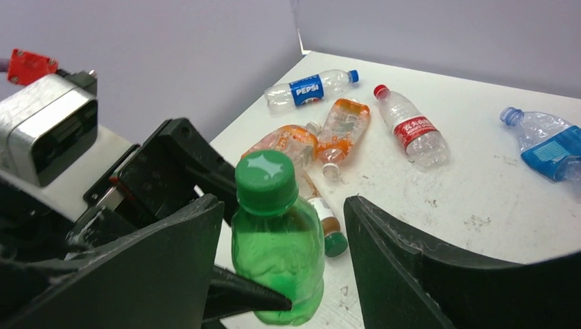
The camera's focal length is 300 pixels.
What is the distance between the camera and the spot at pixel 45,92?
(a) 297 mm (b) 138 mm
b
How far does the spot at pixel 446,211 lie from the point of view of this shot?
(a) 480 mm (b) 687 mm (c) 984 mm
a
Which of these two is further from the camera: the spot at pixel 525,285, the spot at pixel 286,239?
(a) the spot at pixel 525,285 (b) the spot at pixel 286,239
b
